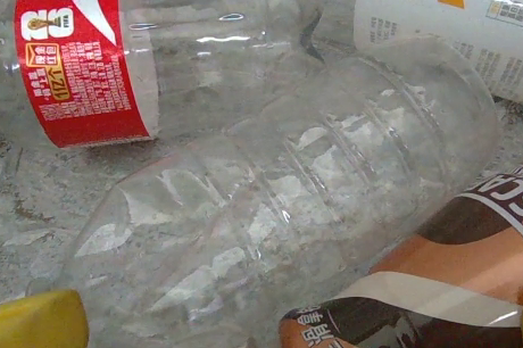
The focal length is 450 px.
Q1. How far do the fingertips need to slide left or right to match up with the brown bottle at x=481, y=290 in centimetres?
A1. right by 3.8

Q2. Please tell me the depth of the brown bottle at x=481, y=290 as seen from the camera. Use centimetres.
A2. 9.6

